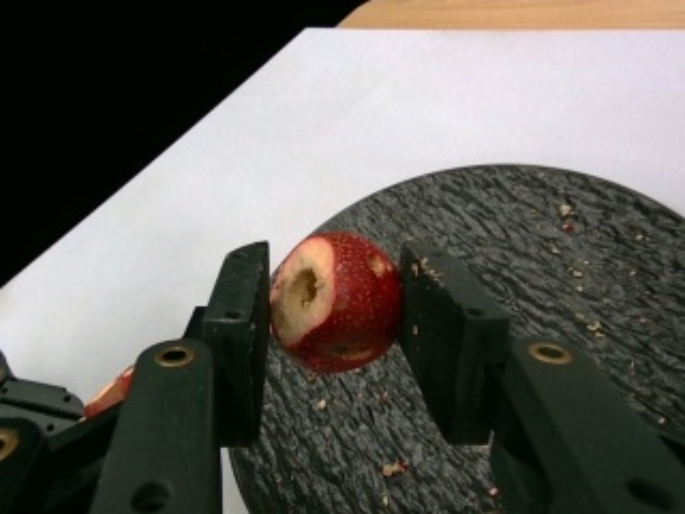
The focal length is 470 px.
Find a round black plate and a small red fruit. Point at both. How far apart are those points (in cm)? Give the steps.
Round black plate: pixel (611, 264), depth ≈ 18.8 cm
Small red fruit: pixel (335, 283), depth ≈ 9.1 cm
Difference in the image plane ≈ 12.0 cm
Depth difference = 18.8 − 9.1 = 9.7 cm
Distance = √(difference in the image plane² + depth difference²) = √(12.0² + 9.7²) = 15.4 cm
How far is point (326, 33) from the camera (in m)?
0.539
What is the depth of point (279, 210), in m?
0.349
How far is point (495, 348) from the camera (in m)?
0.073
